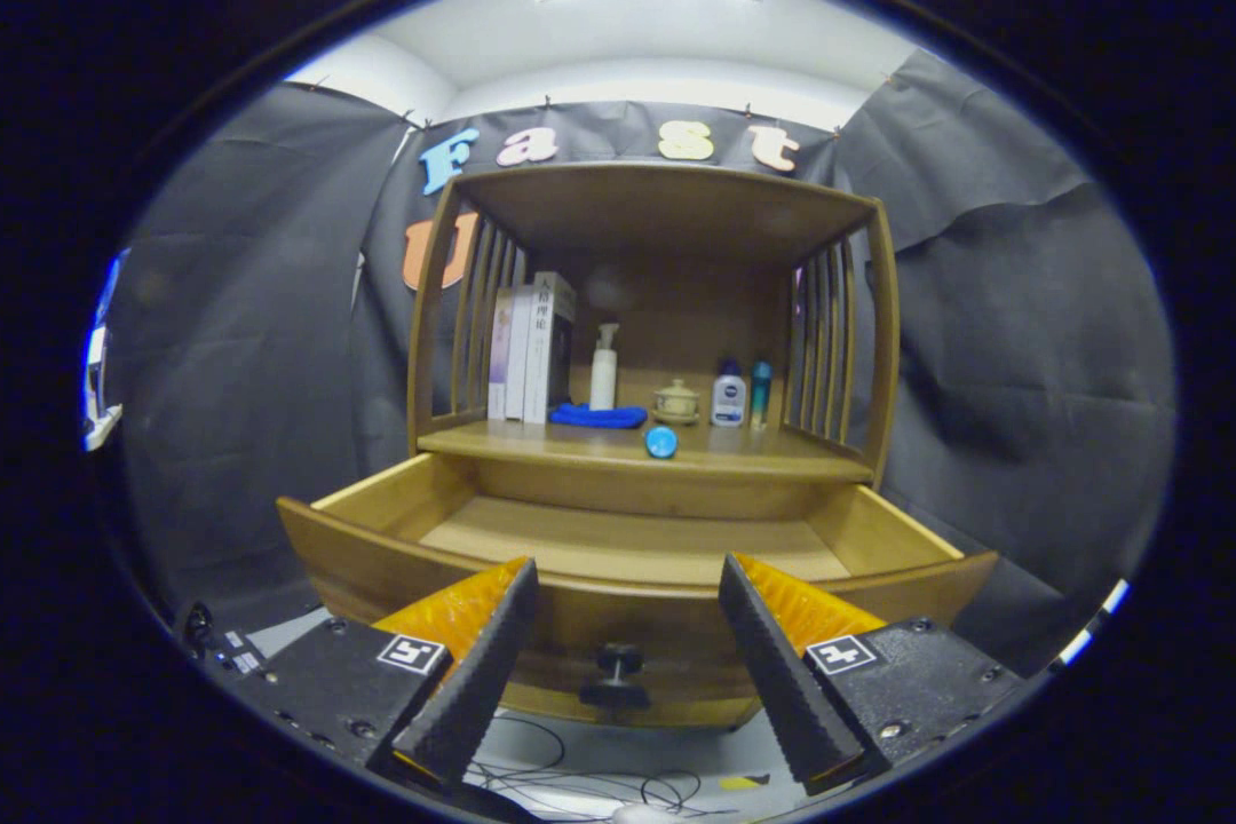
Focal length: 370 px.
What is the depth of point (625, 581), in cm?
17.0
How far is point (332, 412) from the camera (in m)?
0.86
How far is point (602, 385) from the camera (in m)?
0.66
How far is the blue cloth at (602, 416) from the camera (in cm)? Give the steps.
True span ≈ 14.8 cm
Edges: (551, 414), (646, 418)
Span in the image = √((646 - 551)² + (418 - 414)²) = 95 px
Depth = focal length × true span / span in the image = 370 × 14.8 / 95 = 57.6 cm
